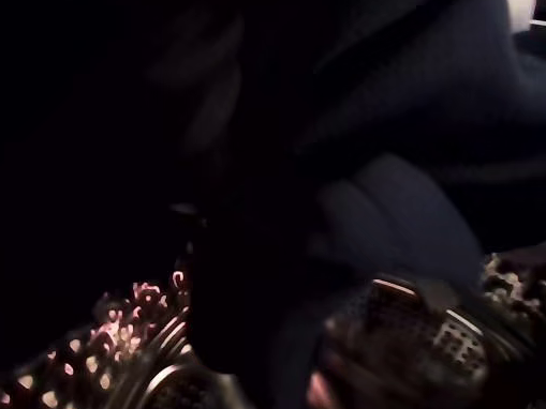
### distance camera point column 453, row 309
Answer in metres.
0.462

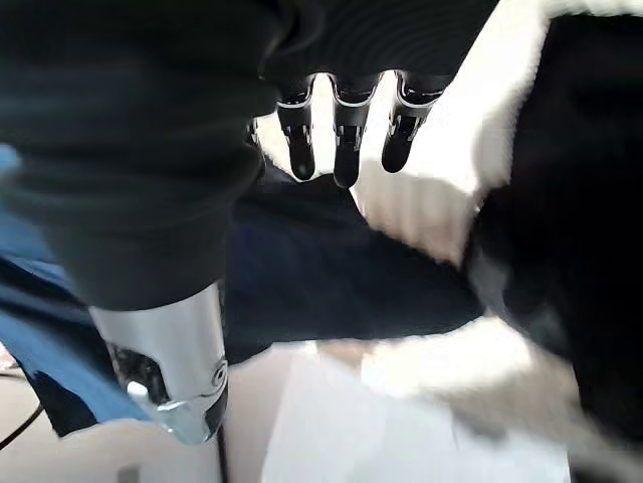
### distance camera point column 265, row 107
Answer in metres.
0.065

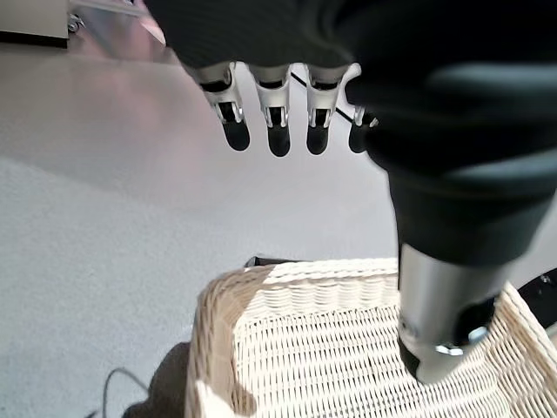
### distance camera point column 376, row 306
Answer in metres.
0.356

